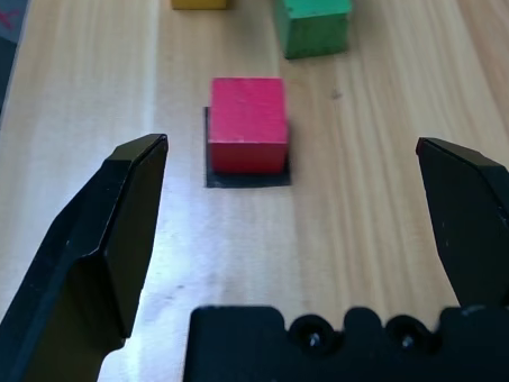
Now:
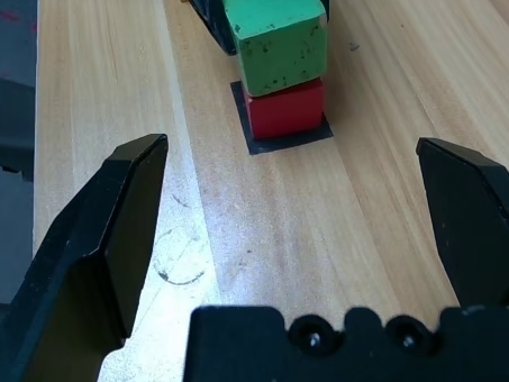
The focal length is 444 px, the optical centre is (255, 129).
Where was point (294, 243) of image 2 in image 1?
[226, 287]
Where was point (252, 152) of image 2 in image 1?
[207, 184]
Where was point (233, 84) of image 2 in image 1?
[206, 109]
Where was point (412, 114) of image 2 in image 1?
[375, 178]
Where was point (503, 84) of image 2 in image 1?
hidden
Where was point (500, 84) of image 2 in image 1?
hidden
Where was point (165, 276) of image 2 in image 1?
hidden
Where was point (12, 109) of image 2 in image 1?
[2, 70]
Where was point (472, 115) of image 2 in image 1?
hidden
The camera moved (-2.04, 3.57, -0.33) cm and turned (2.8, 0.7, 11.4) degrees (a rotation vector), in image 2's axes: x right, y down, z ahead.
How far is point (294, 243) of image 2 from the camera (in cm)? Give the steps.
In image 1: (226, 287)
Lens distortion: small
Without the rotation = (226, 287) rotated by (-2.8, -0.7, -11.4) degrees = (255, 315)
Parallax in y = 315 - 243 = 72 px
Pixels from centre = 315 - 129 = 186 px
Depth = (focal length × move down - pixels from centre × move ahead) / parallax = (444 × 3.57 - 186 × (-0.33)) / 72 = (1585.08 - (-61.38)) / 72 = 1646.46 / 72 = 22.9 cm
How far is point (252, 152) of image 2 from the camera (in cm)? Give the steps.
In image 1: (207, 184)
Lens distortion: small
Without the rotation = (207, 184) rotated by (-2.8, -0.7, -11.4) degrees = (215, 215)
Parallax in y = 215 - 152 = 63 px
Pixels from centre = 215 - 129 = 86 px
Depth = (focal length × move down - pixels from centre × move ahead) / parallax = (444 × 3.57 - 86 × (-0.33)) / 63 = (1585.08 - (-28.38)) / 63 = 1613.46 / 63 = 25.6 cm
